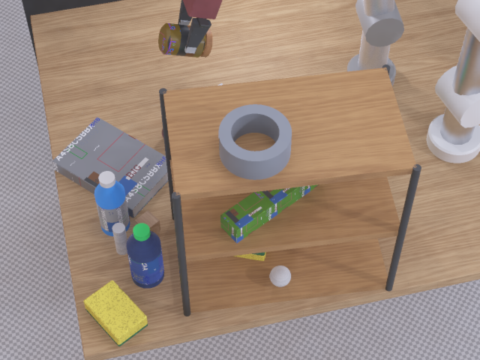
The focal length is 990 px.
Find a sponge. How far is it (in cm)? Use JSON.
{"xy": [115, 313], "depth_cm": 180.2}
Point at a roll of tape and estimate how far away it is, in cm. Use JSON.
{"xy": [255, 124], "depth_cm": 158.9}
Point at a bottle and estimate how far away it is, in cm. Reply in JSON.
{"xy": [111, 202], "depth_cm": 185.1}
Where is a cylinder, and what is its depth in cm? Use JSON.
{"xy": [120, 238], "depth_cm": 186.6}
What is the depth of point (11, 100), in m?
3.121
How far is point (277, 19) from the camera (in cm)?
229.6
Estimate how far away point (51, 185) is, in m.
2.925
